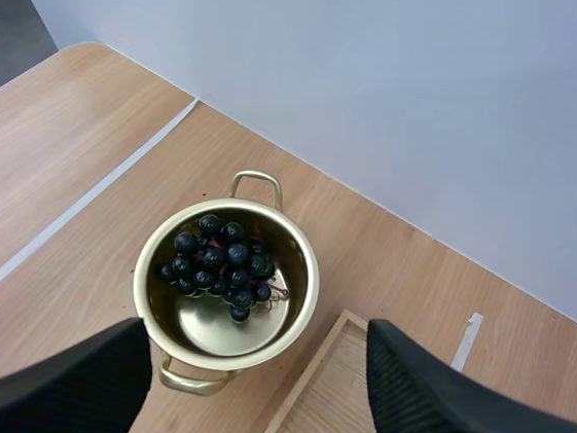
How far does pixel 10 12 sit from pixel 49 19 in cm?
142.5

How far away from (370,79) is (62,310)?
379 millimetres

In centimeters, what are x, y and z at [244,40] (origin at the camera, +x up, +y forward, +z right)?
(18.7, 42.8, -4.7)

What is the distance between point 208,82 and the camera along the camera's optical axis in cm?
52.4

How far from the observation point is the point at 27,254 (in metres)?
0.43

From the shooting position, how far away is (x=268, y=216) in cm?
39.9

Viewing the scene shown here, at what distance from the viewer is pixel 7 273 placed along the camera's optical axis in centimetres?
42.3

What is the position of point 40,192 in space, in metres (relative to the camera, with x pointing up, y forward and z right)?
(0.028, 0.474, -0.290)

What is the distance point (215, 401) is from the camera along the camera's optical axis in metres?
0.37

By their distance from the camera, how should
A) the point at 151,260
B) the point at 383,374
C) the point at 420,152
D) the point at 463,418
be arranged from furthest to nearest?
the point at 420,152 → the point at 151,260 → the point at 383,374 → the point at 463,418

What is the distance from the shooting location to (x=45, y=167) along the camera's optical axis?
0.49m

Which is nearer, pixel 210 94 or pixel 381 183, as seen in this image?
pixel 381 183

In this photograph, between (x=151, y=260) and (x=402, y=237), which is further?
(x=402, y=237)

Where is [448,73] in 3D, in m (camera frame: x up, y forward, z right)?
(0.115, 0.317, 0.129)

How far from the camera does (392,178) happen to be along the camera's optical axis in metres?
0.45

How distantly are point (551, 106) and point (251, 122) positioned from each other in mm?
348

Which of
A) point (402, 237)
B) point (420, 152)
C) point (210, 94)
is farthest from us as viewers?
point (210, 94)

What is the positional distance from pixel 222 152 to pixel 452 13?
32.1 centimetres

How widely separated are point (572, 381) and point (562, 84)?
0.32 meters

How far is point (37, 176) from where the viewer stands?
485 mm

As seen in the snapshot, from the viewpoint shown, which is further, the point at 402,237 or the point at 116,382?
the point at 402,237

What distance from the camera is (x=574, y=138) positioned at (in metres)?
0.29

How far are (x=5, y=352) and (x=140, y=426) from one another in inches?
5.92
